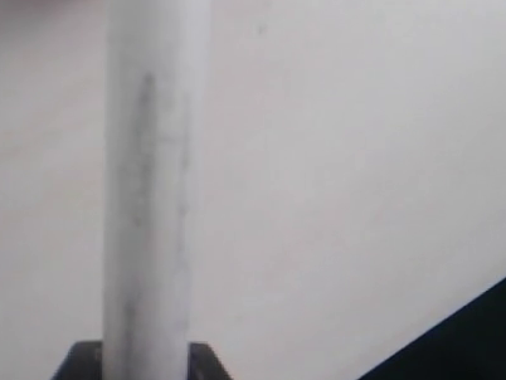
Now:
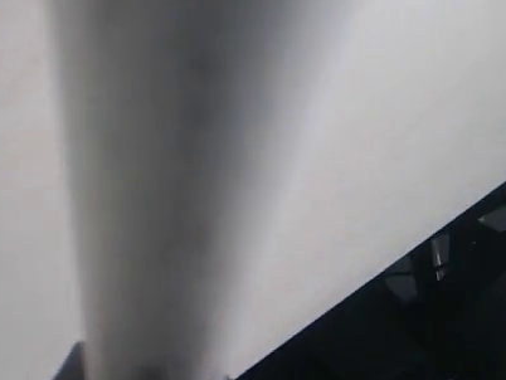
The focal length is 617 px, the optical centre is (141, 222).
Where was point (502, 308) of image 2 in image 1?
out of view
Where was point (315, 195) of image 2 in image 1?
[467, 170]
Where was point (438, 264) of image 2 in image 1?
out of view
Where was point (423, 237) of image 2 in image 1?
out of view
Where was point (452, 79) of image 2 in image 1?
out of view
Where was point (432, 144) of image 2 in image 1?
out of view
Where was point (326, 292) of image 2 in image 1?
[484, 272]
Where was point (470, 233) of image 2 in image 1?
out of view
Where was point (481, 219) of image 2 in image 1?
out of view
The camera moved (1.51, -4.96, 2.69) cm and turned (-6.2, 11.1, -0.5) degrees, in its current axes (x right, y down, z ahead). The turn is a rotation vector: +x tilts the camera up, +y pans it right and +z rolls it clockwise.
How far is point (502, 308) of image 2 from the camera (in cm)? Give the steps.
In image 1: out of view, so can't triangulate
Estimated depth ~ 46.2 cm
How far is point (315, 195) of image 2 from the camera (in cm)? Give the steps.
In image 1: (467, 170)
Lens distortion: small
Corrected for the turn = (467, 170) rotated by (6.2, -11.1, 0.5) degrees = (331, 111)
Shift in y = 111 - 195 = -84 px
Pixels from centre = 111 - 222 = -111 px
Depth = (focal length * move down - pixels from centre * move ahead) / shift = (617 * (-4.96) - (-111) * 2.69) / (-84) = (-3060.32 - (-298.59)) / (-84) = -2761.73 / (-84) = 32.9 cm
